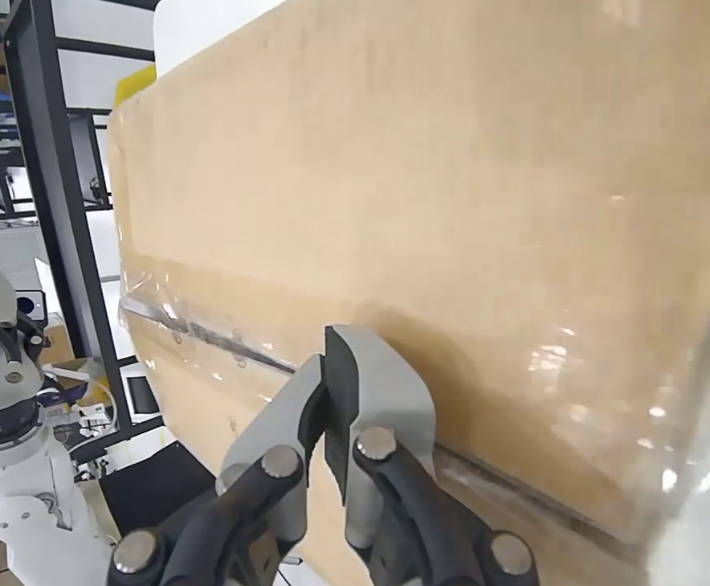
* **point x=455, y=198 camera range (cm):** 10.8
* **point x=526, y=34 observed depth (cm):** 9.0
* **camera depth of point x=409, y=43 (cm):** 10.9
